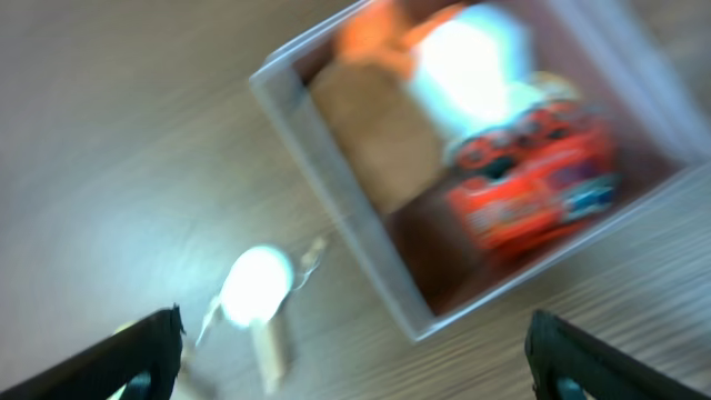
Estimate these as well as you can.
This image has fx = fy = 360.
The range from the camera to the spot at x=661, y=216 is 29 cm.
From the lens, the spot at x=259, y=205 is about 31 cm away.
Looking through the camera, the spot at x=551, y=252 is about 21 cm away.
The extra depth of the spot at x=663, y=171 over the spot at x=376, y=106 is 6 cm.
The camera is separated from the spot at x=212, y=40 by 34 cm.
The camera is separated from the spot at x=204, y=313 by 30 cm.
